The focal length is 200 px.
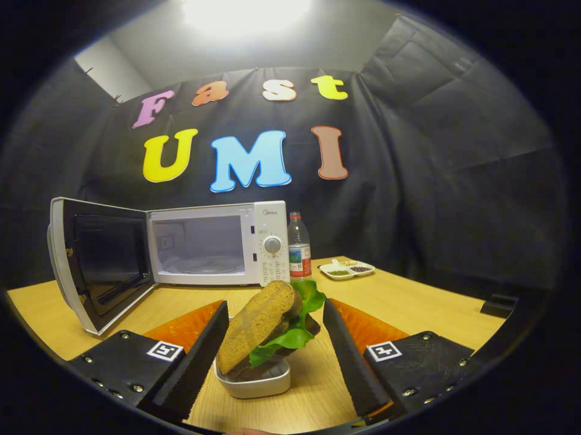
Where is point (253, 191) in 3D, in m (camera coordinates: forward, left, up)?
(0.798, 0.152, 0.125)

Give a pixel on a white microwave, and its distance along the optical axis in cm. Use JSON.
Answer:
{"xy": [216, 245], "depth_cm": 68.3}

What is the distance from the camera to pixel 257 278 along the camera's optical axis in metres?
0.49

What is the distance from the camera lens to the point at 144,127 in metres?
0.79

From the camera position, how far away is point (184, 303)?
1.220ft

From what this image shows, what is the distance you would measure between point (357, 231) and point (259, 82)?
1.08m

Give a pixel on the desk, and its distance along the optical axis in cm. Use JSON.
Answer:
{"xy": [431, 314], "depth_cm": 24.0}

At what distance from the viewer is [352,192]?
2.795 feet

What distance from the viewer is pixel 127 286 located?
29.7 centimetres

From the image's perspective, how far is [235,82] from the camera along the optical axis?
876mm

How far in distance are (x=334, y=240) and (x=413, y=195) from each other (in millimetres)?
421

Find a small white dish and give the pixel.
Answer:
(257, 386)

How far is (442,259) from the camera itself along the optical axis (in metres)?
0.57

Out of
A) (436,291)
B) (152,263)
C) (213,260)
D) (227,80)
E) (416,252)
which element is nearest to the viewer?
(436,291)

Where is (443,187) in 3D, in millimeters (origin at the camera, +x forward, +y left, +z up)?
(579, -585, 137)

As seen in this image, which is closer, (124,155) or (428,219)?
(428,219)

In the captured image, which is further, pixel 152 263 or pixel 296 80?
pixel 296 80

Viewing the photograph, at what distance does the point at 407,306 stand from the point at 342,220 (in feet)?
1.91

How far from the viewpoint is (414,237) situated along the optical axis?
2.372 ft

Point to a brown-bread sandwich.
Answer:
(264, 323)

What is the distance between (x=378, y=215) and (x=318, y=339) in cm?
72.8
